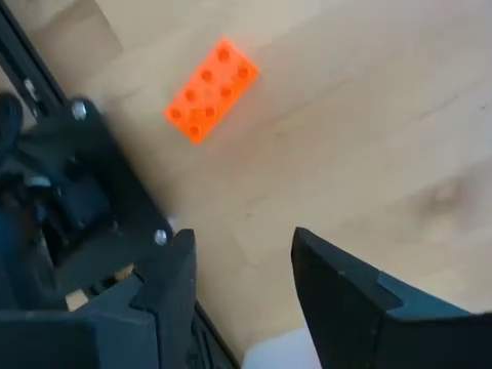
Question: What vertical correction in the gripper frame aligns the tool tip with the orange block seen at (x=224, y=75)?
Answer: 5.1 cm up.

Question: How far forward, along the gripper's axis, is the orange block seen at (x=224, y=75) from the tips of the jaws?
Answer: 13.1 cm forward.

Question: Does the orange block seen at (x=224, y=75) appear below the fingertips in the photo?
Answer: No.

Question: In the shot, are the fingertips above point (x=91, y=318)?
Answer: Yes.

